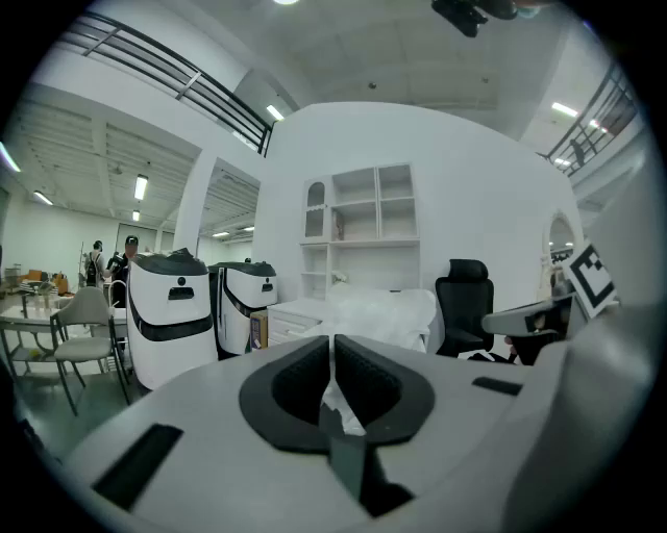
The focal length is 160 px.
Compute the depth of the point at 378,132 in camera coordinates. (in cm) roughly 132 cm
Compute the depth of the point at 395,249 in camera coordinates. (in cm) roughly 128 cm
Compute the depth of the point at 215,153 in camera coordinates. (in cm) roughly 138 cm
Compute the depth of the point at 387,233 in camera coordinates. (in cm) roughly 131 cm
